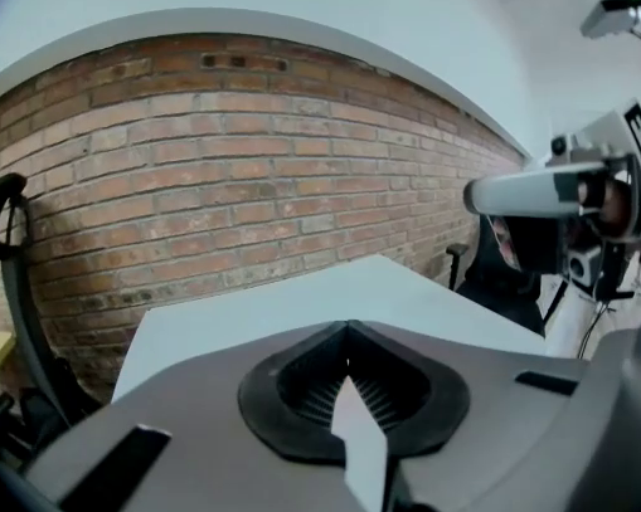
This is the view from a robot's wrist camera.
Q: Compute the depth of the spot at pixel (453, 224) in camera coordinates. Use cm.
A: 84.1 centimeters
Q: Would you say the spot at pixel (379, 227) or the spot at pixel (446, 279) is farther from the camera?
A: the spot at pixel (446, 279)
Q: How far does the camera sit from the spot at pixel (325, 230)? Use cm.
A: 53.7 centimeters
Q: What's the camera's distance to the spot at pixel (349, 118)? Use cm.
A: 44.6 centimeters
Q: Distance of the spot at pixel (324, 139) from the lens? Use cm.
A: 44.3 centimeters
